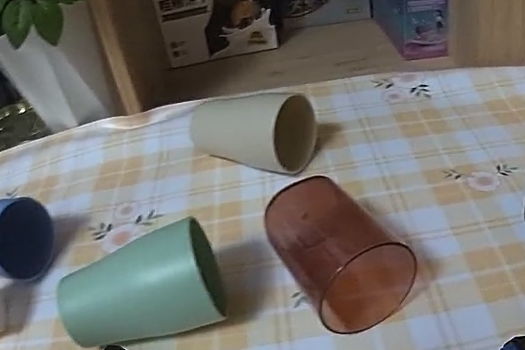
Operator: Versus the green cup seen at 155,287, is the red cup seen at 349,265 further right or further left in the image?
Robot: right
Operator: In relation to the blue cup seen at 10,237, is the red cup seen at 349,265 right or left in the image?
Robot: right
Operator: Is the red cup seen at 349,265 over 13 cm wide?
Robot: no
